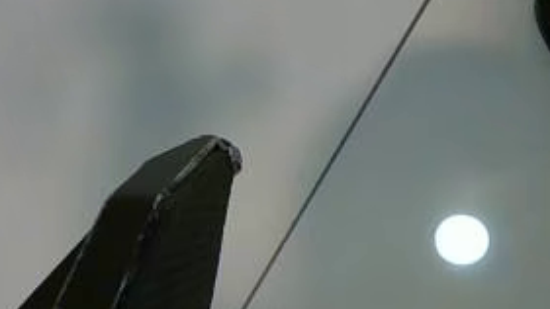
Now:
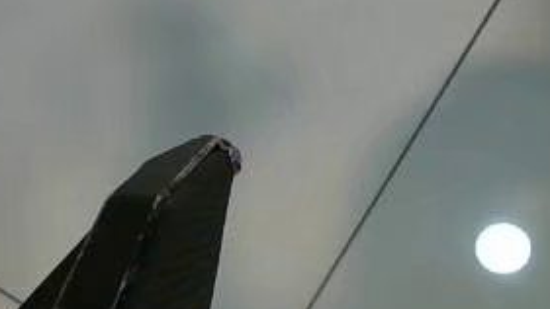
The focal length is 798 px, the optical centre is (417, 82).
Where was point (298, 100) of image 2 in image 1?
[238, 88]
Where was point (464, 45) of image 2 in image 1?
[406, 31]
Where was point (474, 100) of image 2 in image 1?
[416, 86]
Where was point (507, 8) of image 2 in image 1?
out of view
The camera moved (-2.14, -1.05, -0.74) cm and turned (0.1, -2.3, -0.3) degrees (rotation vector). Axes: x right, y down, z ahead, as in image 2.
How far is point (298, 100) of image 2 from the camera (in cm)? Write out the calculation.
Match in image 1: (238, 88)
Lens distortion: small
With the camera's turn undone = (238, 88) rotated by (-0.1, 2.3, 0.3) degrees = (271, 88)
Shift in x = 271 - 298 = -27 px
Pixels from centre = 271 - 417 = -146 px
Depth = (focal length · move right - pixels from centre · move ahead) / shift = (798 · (-2.14) - (-146) · (-0.74)) / (-27) = (-1707.72 - 108.04) / (-27) = -1815.76 / (-27) = 67.3 cm
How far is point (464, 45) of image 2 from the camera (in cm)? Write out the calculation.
Match in image 1: (406, 31)
Lens distortion: small
With the camera's turn undone = (406, 31) rotated by (-0.1, 2.3, 0.3) degrees = (438, 32)
Shift in x = 438 - 464 = -26 px
Pixels from centre = 438 - 417 = 21 px
Depth = (focal length · move right - pixels from centre · move ahead) / shift = (798 · (-2.14) - 21 · (-0.74)) / (-26) = (-1707.72 - (-15.54)) / (-26) = -1692.18 / (-26) = 65.1 cm
